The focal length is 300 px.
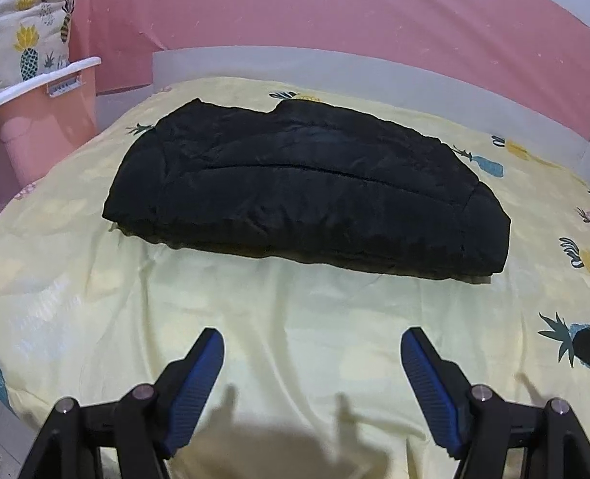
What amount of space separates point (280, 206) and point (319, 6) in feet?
2.520

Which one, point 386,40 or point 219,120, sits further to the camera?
point 386,40

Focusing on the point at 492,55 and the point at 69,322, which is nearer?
the point at 69,322

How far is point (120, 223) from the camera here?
335 millimetres

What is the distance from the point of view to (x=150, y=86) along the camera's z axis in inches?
35.60

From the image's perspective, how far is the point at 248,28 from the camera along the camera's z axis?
76.4cm

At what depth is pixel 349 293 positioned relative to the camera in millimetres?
325

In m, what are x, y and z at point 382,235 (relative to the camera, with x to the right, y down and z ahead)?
(0.092, -0.005, 0.305)

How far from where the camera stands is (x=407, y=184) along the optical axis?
33.7cm

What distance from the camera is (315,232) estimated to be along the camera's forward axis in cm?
31.7

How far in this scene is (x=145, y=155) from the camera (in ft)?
1.184

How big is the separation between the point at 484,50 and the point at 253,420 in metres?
1.073

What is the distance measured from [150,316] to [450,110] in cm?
98.3

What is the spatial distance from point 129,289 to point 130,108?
3.207 feet

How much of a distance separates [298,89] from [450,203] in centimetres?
68.9

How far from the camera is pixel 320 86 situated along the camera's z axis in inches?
33.73

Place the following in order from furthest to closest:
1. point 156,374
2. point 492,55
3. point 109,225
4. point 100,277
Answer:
1. point 492,55
2. point 109,225
3. point 100,277
4. point 156,374

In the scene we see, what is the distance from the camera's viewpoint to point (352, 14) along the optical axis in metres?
0.694

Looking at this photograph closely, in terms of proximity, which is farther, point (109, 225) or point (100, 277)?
point (109, 225)

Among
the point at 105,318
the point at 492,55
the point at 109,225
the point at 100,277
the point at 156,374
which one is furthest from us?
the point at 492,55

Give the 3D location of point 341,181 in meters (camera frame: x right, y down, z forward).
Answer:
(0.050, -0.063, 0.319)

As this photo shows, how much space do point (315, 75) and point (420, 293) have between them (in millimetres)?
771

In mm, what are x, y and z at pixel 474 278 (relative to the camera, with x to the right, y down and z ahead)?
(250, 53, 362)
